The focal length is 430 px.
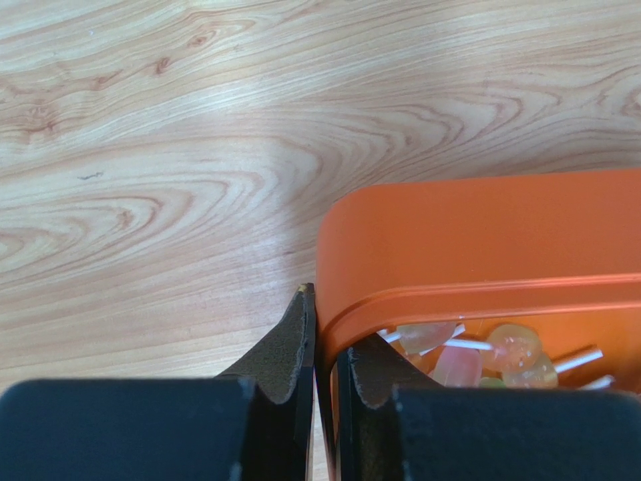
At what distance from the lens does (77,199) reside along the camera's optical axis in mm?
225

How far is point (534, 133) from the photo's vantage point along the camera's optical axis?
0.208m

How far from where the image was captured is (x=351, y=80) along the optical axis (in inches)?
8.21

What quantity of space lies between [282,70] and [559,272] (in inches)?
6.34

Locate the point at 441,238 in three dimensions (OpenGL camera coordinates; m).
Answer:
(0.030, 0.001, -0.107)

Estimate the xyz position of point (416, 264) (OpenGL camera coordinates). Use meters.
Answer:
(0.022, -0.006, -0.101)

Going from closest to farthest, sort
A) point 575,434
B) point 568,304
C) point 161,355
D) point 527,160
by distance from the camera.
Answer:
point 575,434, point 568,304, point 527,160, point 161,355

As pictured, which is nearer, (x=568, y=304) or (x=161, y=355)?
(x=568, y=304)

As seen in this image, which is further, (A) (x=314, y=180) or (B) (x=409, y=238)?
(A) (x=314, y=180)

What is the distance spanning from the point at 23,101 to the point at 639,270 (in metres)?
0.262

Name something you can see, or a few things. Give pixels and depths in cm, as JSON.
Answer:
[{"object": "glossy orange tray", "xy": [539, 230], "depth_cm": 10.6}]

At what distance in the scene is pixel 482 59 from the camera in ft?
0.669

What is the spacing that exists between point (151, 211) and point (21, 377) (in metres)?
0.124

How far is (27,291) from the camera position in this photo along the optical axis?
0.235 metres

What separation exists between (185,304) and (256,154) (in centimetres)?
8.8

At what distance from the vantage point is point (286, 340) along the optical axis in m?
0.094

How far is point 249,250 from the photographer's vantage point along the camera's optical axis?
0.739 ft

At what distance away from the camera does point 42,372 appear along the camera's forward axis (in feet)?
0.796
